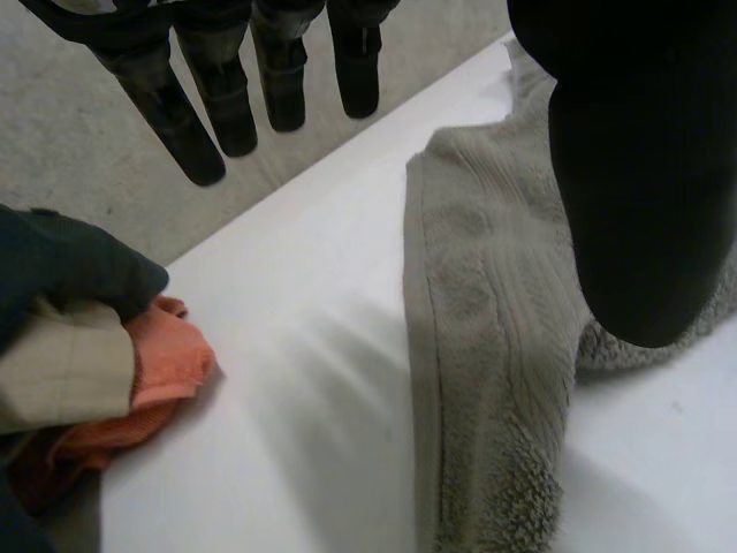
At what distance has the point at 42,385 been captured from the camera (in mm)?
221

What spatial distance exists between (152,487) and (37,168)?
0.468 metres

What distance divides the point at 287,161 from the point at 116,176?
23.3cm

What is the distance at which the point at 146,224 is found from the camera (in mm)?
606

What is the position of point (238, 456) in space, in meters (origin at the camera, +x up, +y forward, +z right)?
(-0.090, 0.229, -0.066)

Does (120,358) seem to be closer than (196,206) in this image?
Yes

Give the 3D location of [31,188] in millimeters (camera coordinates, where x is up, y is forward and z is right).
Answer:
(109, 528, -398)

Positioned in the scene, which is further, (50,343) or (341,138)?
(341,138)

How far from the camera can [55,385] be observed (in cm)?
22.4

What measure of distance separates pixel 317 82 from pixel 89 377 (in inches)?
22.50

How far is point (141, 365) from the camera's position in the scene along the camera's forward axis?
10.33 inches

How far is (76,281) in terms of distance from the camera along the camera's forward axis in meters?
0.270

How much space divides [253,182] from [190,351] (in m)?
0.432

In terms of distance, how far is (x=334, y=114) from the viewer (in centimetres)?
70.8

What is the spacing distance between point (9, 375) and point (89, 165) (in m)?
0.424

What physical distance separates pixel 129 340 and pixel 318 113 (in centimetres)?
52.4

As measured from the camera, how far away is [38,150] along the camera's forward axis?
1.711 feet

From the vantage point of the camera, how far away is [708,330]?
175 mm

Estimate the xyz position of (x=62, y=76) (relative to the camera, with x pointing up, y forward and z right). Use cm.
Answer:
(23.4, 51.3, -35.2)

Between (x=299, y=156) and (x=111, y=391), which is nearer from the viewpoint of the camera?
(x=111, y=391)

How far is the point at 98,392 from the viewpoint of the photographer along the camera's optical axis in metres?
0.233
